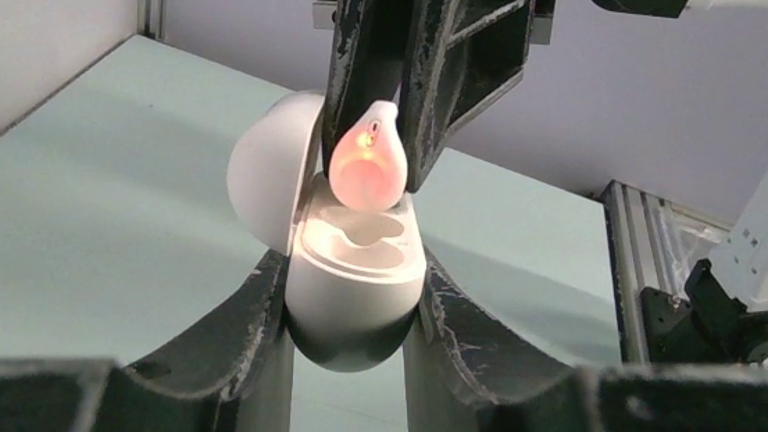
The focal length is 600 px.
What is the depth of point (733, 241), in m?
0.53
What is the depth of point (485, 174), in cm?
81.9
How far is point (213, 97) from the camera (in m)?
0.79
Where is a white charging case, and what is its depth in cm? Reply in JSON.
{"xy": [352, 249], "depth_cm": 10.3}
